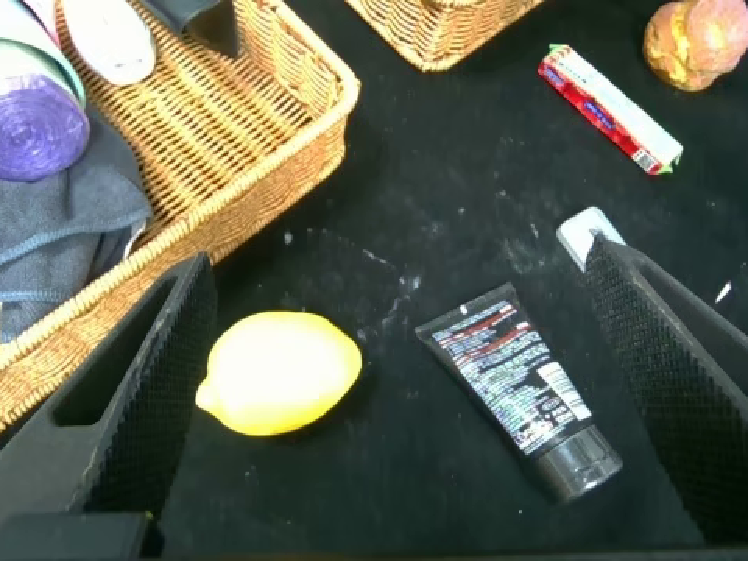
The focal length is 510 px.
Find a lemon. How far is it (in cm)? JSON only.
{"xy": [278, 371], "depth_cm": 25.5}
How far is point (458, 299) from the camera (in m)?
0.34
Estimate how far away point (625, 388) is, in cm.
33.4
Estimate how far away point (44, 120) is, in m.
0.25
